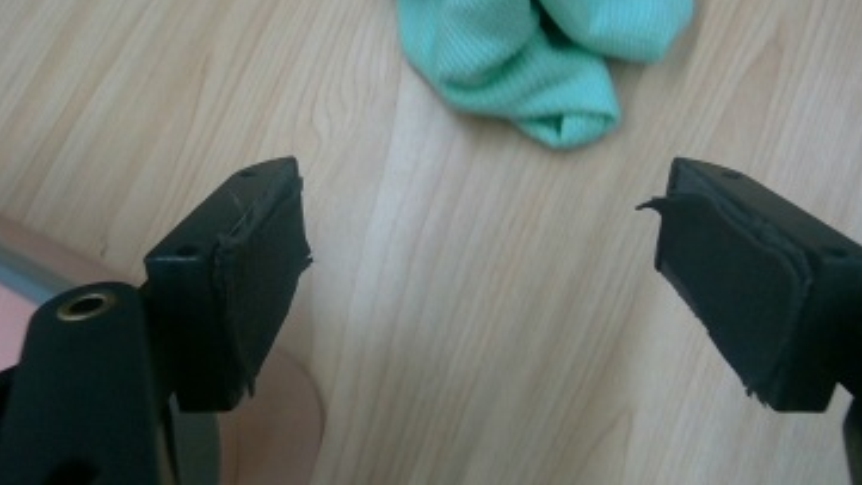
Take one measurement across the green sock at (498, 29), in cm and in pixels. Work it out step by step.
Physical span ≈ 11.1 cm
Edge pixels: (399, 29), (684, 29)
Span in pixels = 684 − 399 = 285 px
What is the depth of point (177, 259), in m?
0.07
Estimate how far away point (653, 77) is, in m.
0.20
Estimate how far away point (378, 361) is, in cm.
19.4
